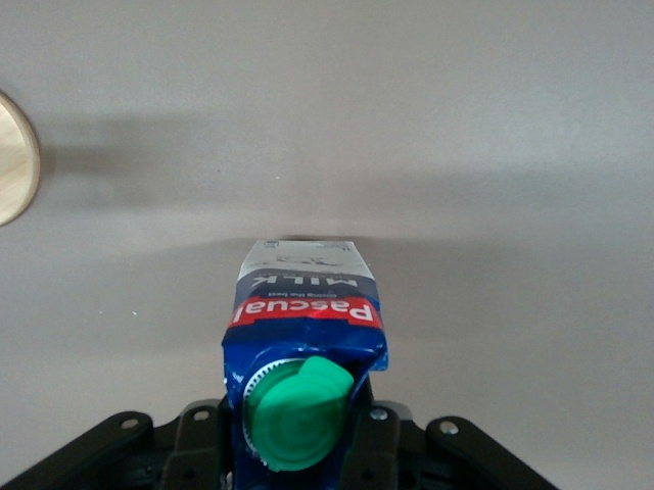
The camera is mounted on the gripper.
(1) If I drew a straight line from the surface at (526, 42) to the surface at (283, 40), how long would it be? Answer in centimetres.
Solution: approximately 19.8 centimetres
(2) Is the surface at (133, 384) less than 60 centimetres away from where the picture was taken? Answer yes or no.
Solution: yes
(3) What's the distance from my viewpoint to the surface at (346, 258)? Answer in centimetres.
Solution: approximately 22.6 centimetres
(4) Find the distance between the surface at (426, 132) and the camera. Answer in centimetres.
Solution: approximately 33.1 centimetres
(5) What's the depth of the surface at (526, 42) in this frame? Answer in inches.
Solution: approximately 12.6 inches
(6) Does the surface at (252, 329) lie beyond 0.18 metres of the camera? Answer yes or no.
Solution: no
